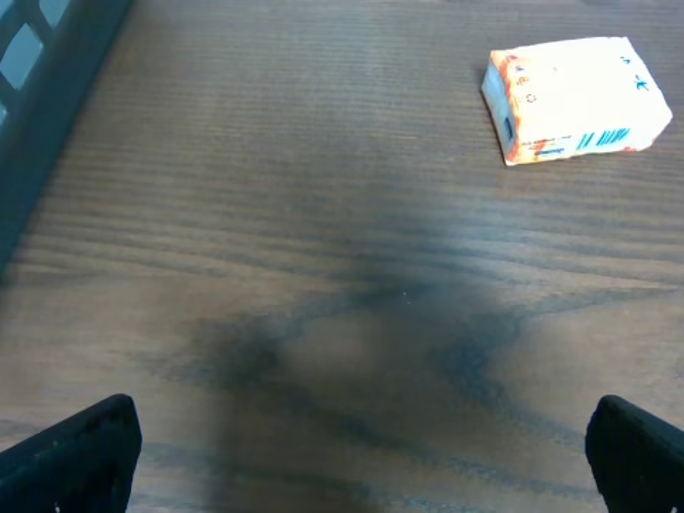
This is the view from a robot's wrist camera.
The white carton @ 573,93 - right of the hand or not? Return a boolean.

true

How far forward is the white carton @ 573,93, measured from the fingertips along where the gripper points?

0.150 m

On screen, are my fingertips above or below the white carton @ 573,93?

below

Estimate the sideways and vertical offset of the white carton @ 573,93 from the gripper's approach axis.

right by 0.097 m / up by 0.047 m

